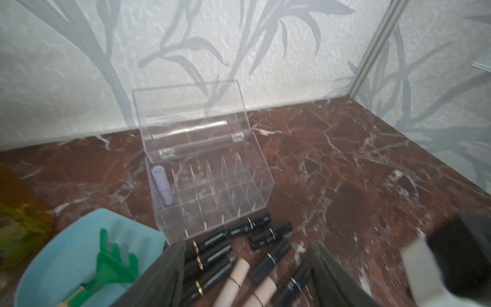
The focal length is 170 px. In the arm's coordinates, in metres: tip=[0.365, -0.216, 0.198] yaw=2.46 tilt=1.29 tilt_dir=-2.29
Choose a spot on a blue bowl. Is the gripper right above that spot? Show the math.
Blue bowl: pixel (53, 266)
Spot straight below the gripper: (227, 306)
Error right in the image ≈ -0.234 m
Error up in the image ≈ 0.036 m
Image right, in the arm's axes = (cos(yaw), sin(yaw)) = (cos(2.46), sin(2.46)) = (-0.777, 0.630)
Image up, in the arm's axes = (-sin(yaw), cos(yaw)) = (-0.630, -0.777)
Move = error right × image right + error up × image up = -0.234 × (-0.777, 0.630) + 0.036 × (-0.630, -0.777) = (0.159, -0.175) m
Goal = tip + move = (0.365, -0.216) + (0.159, -0.175) = (0.524, -0.391) m
Length of the move = √(0.159² + (-0.175)²) = 0.236 m
Lined up (within 0.02 m)? 0.236 ≥ 0.02, so no
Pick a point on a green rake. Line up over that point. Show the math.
Green rake: pixel (111, 263)
Spot straight below the gripper: (227, 306)
Error right in the image ≈ -0.159 m
Error up in the image ≈ 0.039 m
Image right, in the arm's axes = (cos(yaw), sin(yaw)) = (cos(2.46), sin(2.46)) = (-0.777, 0.630)
Image up, in the arm's axes = (-sin(yaw), cos(yaw)) = (-0.630, -0.777)
Move = error right × image right + error up × image up = -0.159 × (-0.777, 0.630) + 0.039 × (-0.630, -0.777) = (0.099, -0.130) m
Goal = tip + move = (0.365, -0.216) + (0.099, -0.130) = (0.464, -0.346) m
Length of the move = √(0.099² + (-0.130)²) = 0.163 m
Lined up already (within 0.02 m)? 0.163 ≥ 0.02, so no
